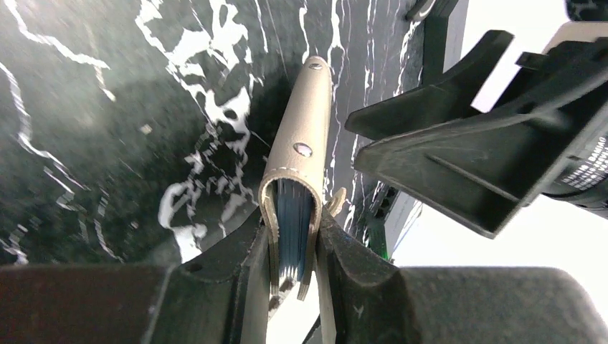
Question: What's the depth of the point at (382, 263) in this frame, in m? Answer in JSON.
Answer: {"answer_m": 0.080}

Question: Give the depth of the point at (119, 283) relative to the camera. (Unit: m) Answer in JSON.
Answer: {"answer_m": 0.033}

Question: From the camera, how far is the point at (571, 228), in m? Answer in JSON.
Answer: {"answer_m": 0.535}

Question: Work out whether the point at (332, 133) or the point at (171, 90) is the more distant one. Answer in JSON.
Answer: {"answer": "point at (332, 133)"}

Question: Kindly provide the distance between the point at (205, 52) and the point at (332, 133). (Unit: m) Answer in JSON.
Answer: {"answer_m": 0.134}

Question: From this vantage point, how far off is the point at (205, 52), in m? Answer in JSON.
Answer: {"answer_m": 0.128}

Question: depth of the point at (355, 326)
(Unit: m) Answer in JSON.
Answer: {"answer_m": 0.056}

